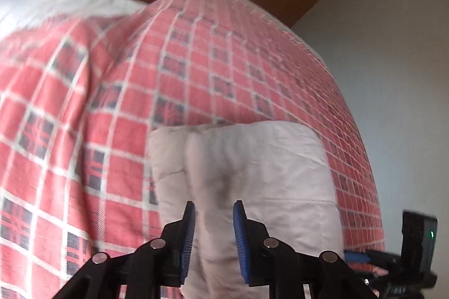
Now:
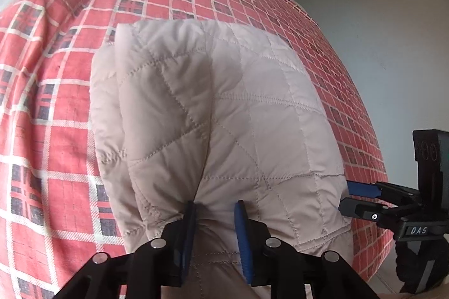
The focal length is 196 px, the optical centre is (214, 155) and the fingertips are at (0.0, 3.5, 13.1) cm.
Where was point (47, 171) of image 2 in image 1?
[104, 242]
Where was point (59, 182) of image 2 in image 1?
[118, 253]
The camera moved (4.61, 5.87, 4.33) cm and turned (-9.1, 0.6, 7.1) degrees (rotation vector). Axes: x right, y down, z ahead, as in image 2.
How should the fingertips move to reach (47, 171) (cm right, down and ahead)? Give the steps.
Match in image 1: (104, 242)
Lens distortion: too large to triangulate
Depth by eye ~ 12.3 cm
Right of the camera ~ -14.6 cm
Down from the camera ~ 1.4 cm
From the fingertips = (right, down, depth) - fingertips = (-14.6, 1.4, 12.3) - (0.0, 3.5, 13.1) = (-14.6, -2.1, -0.8) cm
Between the fingers? no
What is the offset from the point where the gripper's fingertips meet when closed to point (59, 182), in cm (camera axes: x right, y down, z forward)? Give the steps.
Match in image 1: (118, 253)
Lens distortion: too large to triangulate
Depth by eye ~ 12.7 cm
Right of the camera ~ -13.2 cm
Down from the camera ~ 2.2 cm
From the fingertips = (right, down, depth) - fingertips = (-13.2, 2.2, 12.7) - (0.0, 3.5, 13.1) = (-13.2, -1.3, -0.4) cm
Between the fingers? no
